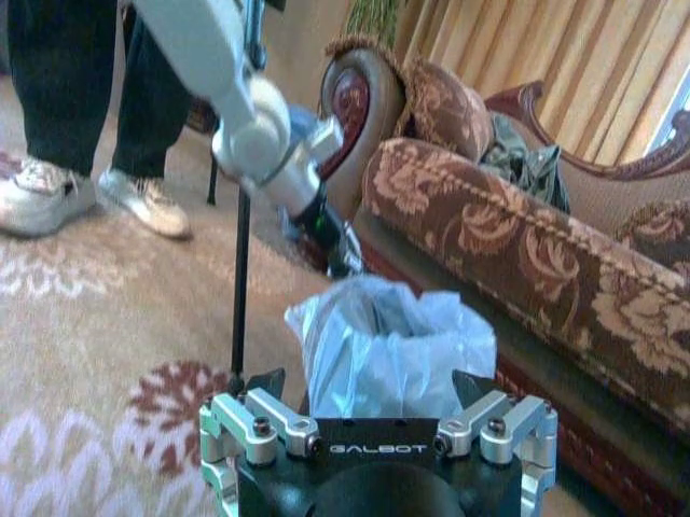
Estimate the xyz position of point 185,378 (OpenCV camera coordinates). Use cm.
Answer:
(-29.2, 15.1, 62.5)

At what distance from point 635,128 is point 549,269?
1.714 metres

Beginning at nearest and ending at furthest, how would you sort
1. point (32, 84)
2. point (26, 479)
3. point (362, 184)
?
point (26, 479)
point (32, 84)
point (362, 184)

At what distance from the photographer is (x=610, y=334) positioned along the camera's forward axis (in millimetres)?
727

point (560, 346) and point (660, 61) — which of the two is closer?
point (560, 346)

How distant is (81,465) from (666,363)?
3.241 ft

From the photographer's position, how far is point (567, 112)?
2.151 m

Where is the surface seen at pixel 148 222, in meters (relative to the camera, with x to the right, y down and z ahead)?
(-0.562, -0.092, 0.974)

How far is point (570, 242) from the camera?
0.793 meters

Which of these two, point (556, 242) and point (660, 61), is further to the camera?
point (660, 61)

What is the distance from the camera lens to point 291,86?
9.510 feet

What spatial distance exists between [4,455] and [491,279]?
0.890 meters

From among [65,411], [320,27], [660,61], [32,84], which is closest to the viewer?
[65,411]

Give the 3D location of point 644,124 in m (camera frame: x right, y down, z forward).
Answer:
(1.624, -0.587, 1.915)

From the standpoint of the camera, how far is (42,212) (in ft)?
2.340

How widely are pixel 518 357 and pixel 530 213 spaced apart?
276mm

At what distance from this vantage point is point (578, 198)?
152.6cm

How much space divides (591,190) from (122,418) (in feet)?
5.801

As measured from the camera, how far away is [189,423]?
0.555 metres

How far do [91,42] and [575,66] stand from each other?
2438 mm

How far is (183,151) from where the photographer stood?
67.41 inches

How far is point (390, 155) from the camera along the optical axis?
3.437ft

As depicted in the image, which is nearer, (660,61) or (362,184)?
(362,184)
